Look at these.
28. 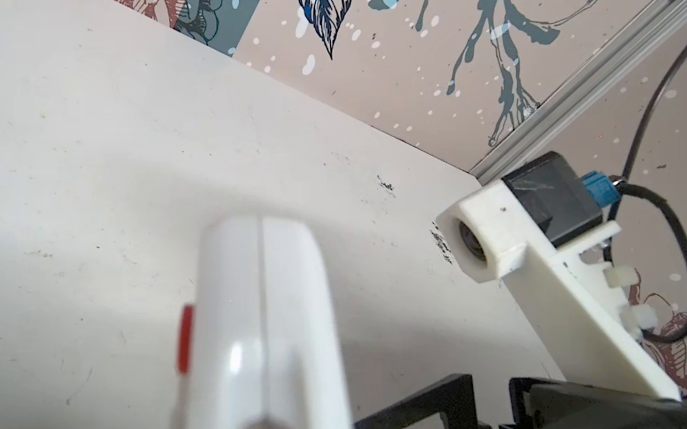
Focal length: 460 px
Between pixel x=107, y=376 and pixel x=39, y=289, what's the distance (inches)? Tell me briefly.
Straight line: 2.1 inches.

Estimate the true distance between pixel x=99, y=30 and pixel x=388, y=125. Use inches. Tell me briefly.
Looks like 20.2 inches.

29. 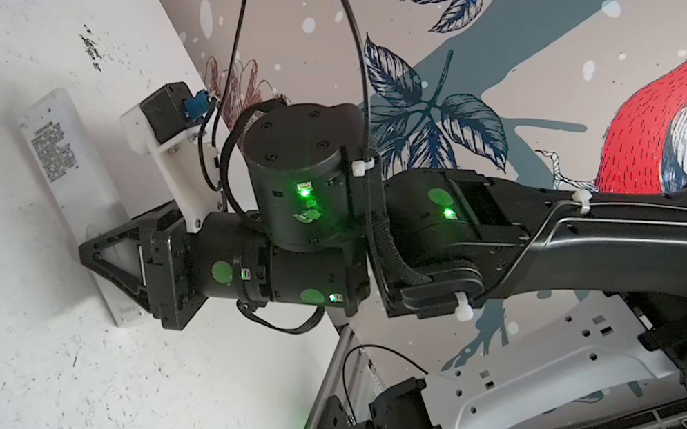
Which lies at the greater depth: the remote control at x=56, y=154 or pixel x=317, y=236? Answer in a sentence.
The remote control at x=56, y=154 is the more distant one.

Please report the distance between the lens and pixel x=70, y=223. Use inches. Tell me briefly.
13.1 inches or so.

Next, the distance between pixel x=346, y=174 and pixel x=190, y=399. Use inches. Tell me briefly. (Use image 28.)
roughly 19.7 inches

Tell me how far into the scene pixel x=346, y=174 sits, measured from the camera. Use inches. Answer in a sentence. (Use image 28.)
It's about 21.8 inches away.

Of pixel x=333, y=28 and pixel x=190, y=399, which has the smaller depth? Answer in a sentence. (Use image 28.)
Pixel x=190, y=399 is closer.

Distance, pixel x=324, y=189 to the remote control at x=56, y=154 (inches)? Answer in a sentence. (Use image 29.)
My estimate is 9.4 inches.

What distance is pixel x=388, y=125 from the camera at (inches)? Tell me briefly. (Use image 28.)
Somewhere near 32.0 inches.

